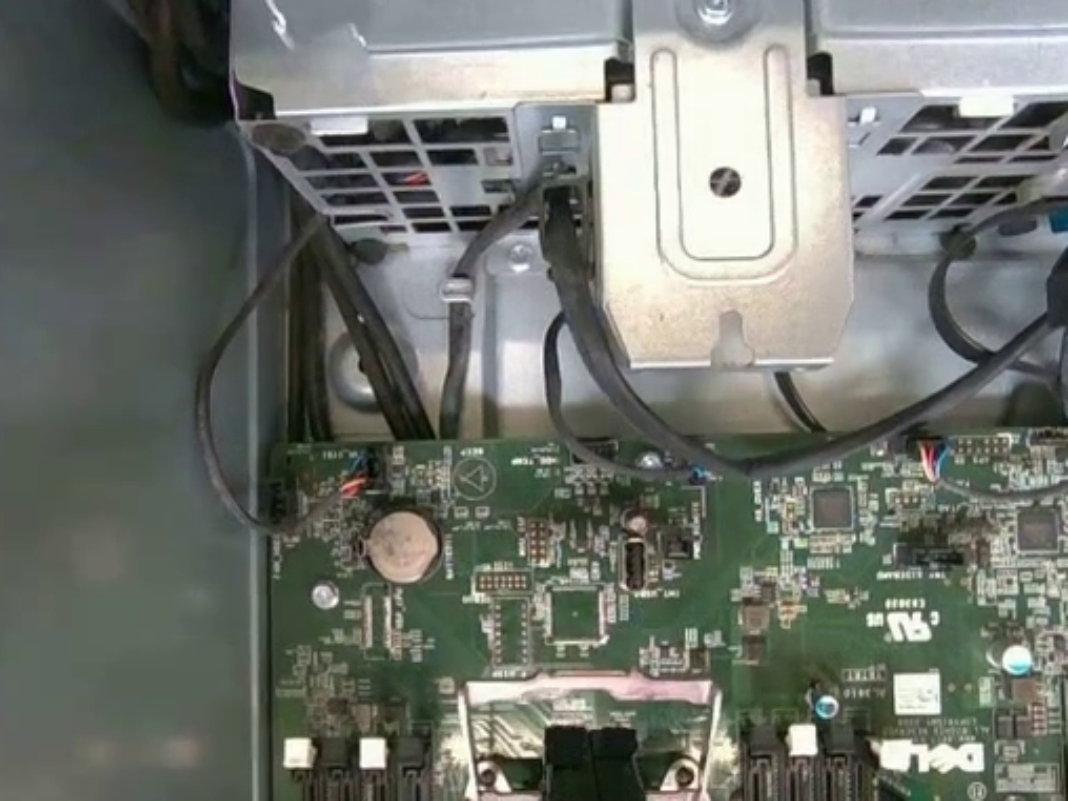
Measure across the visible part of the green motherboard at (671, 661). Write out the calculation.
True span ≈ 22.7 cm
Endpoints: (272, 632), (1067, 691)
Span in pixels = √((1067 - 272)² + (691 - 632)²) = 797 px
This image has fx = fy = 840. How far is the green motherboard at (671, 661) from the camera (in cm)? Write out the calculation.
Depth = focal length × true span / span in pixels = 840 × 22.7 / 797 = 23.9 cm
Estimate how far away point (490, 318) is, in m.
0.26
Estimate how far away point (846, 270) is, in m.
0.16
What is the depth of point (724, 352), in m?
0.16
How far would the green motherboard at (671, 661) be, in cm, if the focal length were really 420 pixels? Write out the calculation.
Depth = focal length × true span / span in pixels = 420 × 22.7 / 797 = 12.0 cm
